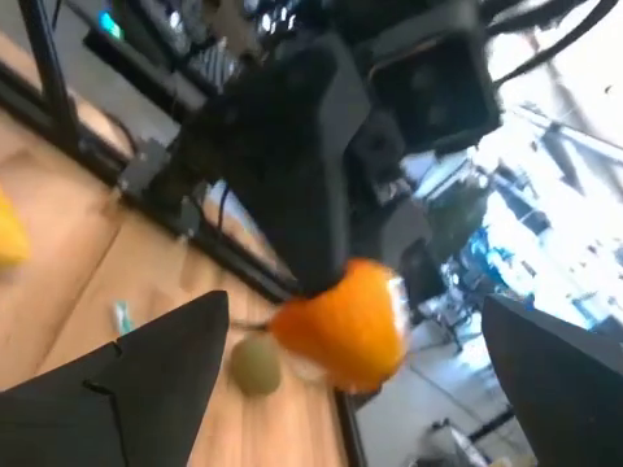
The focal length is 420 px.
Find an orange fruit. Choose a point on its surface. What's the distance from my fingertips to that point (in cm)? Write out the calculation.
Where the fingertips would meet: at (364, 307), depth ~ 10.9 cm
Orange fruit: at (343, 328), depth ~ 9.5 cm
Forward = object depth - fingertip depth = 9.5 - 10.9 = -1.4 cm
Right of the fingertips ~ -0.6 cm
Down from the fingertips ~ 0.3 cm
Total distance = sqrt(forward**2 + right**2 + down**2) = sqrt((-1.4)**2 + (-0.6)**2 + 0.3**2) = 1.6 cm
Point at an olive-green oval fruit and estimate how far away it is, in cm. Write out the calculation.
Pixel: (253, 361)
Edge pixels: (255, 335), (255, 395)
Span in pixels = 395 - 335 = 60 px
Real span ~ 6.7 cm
Distance = focal length * real span / span in pixels = 420 * 6.7 / 60 = 46.9 cm
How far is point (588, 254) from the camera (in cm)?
417.1
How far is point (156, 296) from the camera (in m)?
0.483
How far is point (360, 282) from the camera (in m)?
0.100
